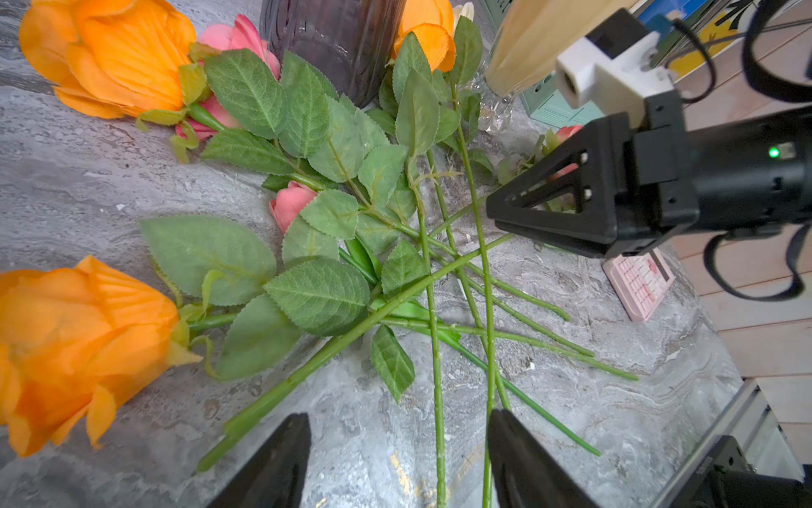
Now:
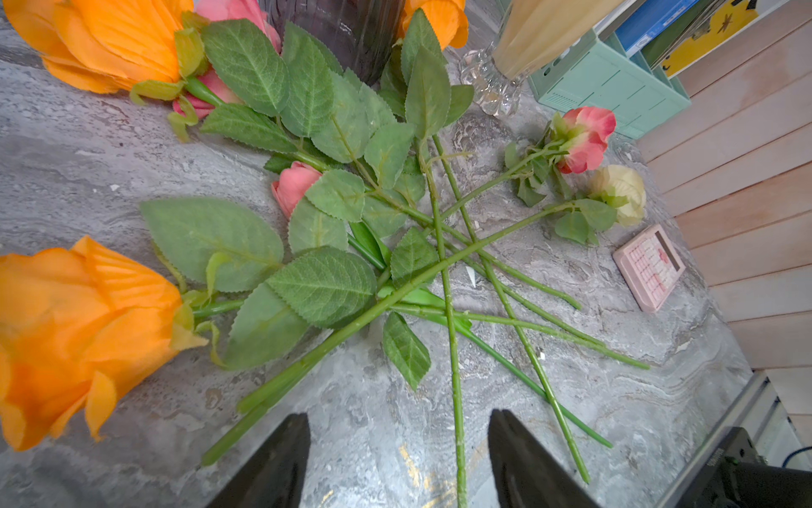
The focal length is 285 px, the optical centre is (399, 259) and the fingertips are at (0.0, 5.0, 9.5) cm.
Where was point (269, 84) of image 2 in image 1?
[268, 109]
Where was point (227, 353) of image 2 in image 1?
[220, 364]
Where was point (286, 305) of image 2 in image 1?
[279, 313]
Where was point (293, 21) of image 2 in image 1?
[292, 46]
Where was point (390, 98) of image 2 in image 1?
[383, 118]
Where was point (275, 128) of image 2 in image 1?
[273, 150]
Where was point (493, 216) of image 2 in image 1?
[485, 229]
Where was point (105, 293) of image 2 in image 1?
[108, 312]
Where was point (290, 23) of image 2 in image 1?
[288, 51]
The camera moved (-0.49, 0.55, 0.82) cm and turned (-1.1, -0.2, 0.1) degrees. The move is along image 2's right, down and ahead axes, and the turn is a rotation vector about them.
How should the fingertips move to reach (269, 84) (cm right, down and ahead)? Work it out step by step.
Match in image 1: (268, 109)
Lens distortion: small
Corrected for the turn = (268, 109) rotated by (1.1, 0.2, -0.1) degrees = (268, 102)
Disparity in y = 102 - 84 = 18 px
Pixels from centre = 102 - 259 = -157 px
Depth = (focal length * move down - pixels from centre * move ahead) / disparity = (285 * 0.55 - (-157) * 0.82) / 18 = (156.75 - (-128.74)) / 18 = 285.49 / 18 = 15.9 cm
Right of the camera ~ -7.2 cm
Down from the camera ~ -9.2 cm
From the fingertips = (right, down, depth) - fingertips = (-7.2, -9.2, 15.9) - (0.0, 5.0, 9.5) = (-7.2, -14.2, 6.4) cm
Would closing now pinch that exact spot? no
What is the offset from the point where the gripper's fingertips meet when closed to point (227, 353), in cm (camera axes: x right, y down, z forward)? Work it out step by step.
Match in image 1: (220, 364)
Lens distortion: small
Corrected for the turn = (220, 364) rotated by (1.1, 0.2, -0.1) degrees = (223, 358)
Disparity in y = 358 - 353 = 5 px, too small to triangulate
Depth ~ 12.9 cm
Right of the camera ~ -7.8 cm
Down from the camera ~ 4.0 cm
From the fingertips = (right, down, depth) - fingertips = (-7.8, 4.0, 12.9) - (0.0, 5.0, 9.5) = (-7.8, -1.0, 3.4) cm
Would closing now pinch that exact spot? no
